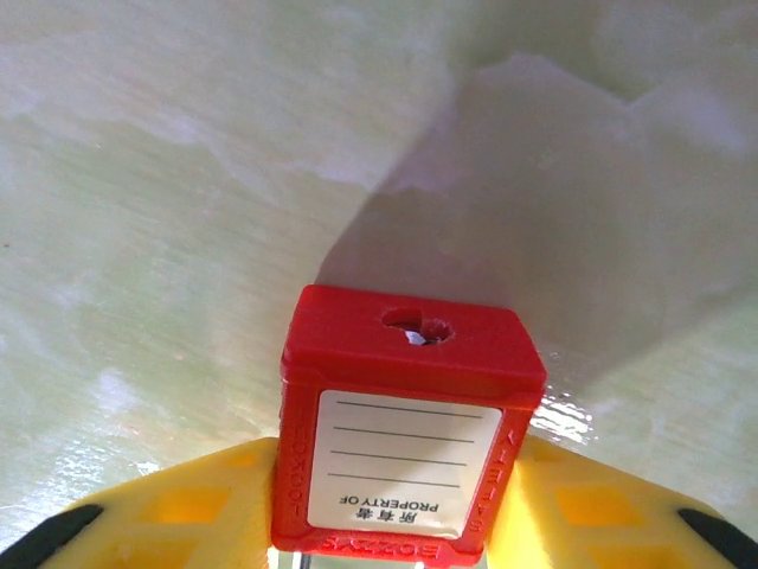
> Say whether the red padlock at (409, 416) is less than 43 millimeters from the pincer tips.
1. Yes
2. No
1
